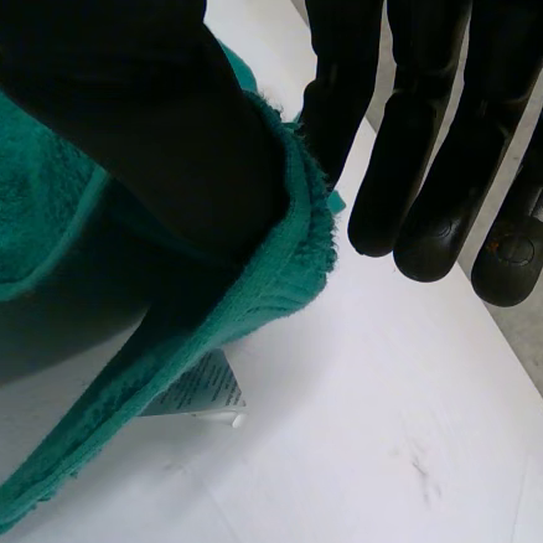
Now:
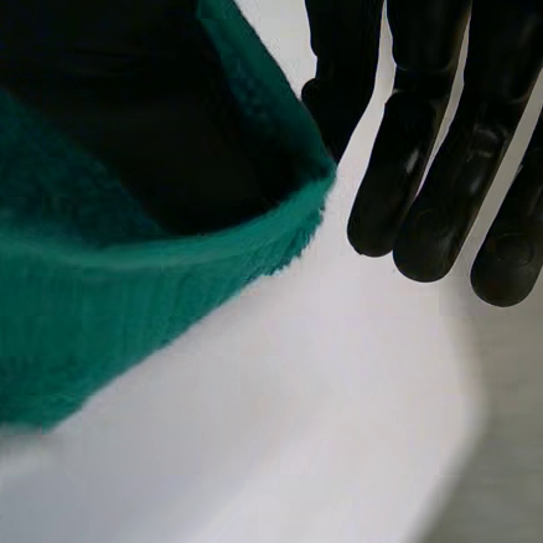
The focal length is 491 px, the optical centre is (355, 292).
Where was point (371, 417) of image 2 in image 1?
[515, 468]
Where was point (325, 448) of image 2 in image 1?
[497, 505]
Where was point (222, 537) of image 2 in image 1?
out of view
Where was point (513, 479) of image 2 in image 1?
out of view
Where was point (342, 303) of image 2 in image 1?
[455, 365]
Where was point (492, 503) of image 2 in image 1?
out of view
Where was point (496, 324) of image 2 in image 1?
out of view
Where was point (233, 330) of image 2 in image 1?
[395, 404]
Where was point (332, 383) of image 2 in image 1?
[478, 441]
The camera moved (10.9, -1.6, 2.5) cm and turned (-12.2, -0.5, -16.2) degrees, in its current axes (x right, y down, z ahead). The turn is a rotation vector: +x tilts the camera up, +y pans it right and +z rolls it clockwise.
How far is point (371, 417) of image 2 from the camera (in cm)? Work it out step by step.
In image 1: (515, 468)
Lens distortion: small
Corrected for the turn = (515, 468) rotated by (12.2, 0.5, 16.2) degrees = (472, 394)
Parallax in x = 472 - 371 = 101 px
Pixels from centre = 472 - 355 = 117 px
Depth = (focal length * move right - pixels from centre * move ahead) / parallax = (491 * 10.9 - 117 * 2.5) / 101 = (5351.9 - 292.5) / 101 = 5059.4 / 101 = 50.1 cm
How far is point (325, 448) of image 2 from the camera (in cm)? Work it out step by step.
In image 1: (497, 505)
Lens distortion: small
Corrected for the turn = (497, 505) rotated by (12.2, 0.5, 16.2) degrees = (445, 420)
Parallax in x = 445 - 325 = 120 px
Pixels from centre = 445 - 355 = 90 px
Depth = (focal length * move right - pixels from centre * move ahead) / parallax = (491 * 10.9 - 90 * 2.5) / 120 = (5351.9 - 225) / 120 = 5126.9 / 120 = 42.7 cm
